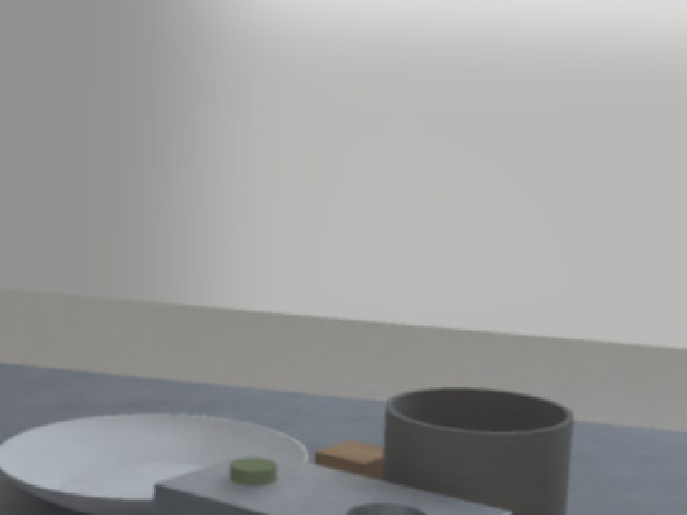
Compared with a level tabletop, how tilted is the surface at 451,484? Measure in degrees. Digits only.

90

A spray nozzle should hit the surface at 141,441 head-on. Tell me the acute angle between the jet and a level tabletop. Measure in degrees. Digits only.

59

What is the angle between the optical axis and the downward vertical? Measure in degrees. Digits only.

82

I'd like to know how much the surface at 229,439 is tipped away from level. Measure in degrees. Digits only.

35

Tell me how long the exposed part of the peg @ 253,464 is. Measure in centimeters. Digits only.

1.0

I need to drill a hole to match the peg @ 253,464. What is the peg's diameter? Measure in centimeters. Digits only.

3.2

